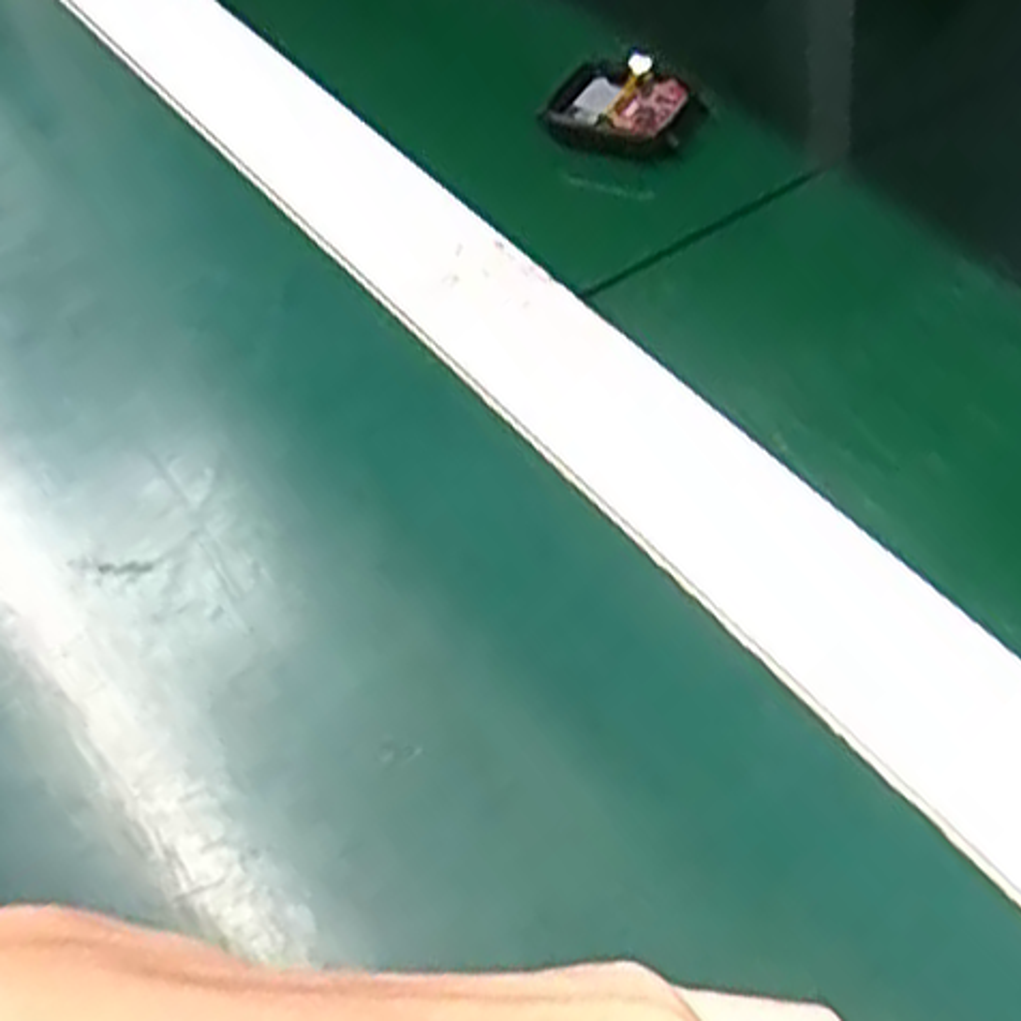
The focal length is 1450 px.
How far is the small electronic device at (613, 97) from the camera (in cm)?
46.1
